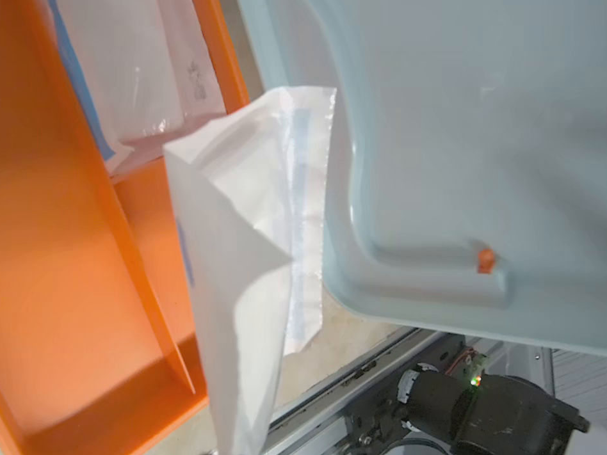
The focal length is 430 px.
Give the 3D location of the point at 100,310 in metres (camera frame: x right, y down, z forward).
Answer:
(-0.105, 0.041, 0.203)

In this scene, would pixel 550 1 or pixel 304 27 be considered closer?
pixel 550 1

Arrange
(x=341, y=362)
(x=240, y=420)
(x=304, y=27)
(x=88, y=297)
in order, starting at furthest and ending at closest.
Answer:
1. (x=341, y=362)
2. (x=304, y=27)
3. (x=88, y=297)
4. (x=240, y=420)

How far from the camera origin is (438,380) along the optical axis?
489mm

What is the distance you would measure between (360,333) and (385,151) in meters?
0.28

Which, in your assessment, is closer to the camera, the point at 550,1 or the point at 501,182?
the point at 550,1

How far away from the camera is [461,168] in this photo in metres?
0.22

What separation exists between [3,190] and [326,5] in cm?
17.8

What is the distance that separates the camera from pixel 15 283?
176mm

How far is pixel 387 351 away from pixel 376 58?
0.35 metres

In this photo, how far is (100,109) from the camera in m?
0.16

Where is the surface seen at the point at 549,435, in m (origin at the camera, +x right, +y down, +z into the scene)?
(0.192, 0.158, 0.403)

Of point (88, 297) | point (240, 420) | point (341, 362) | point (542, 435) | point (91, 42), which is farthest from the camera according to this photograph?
point (341, 362)

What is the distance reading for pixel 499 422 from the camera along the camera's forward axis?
0.42 metres

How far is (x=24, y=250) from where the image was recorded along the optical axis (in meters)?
0.18

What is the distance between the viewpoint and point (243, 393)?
3.75 inches

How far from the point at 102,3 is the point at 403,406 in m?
0.46

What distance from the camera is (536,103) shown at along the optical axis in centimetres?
19.5

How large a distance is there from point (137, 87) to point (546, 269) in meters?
0.19

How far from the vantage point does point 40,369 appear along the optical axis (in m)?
0.18

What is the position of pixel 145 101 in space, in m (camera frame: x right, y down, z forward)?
(-0.078, -0.058, 0.198)

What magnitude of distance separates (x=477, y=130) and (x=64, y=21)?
18.0 cm

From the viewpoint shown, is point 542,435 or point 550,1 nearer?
point 550,1
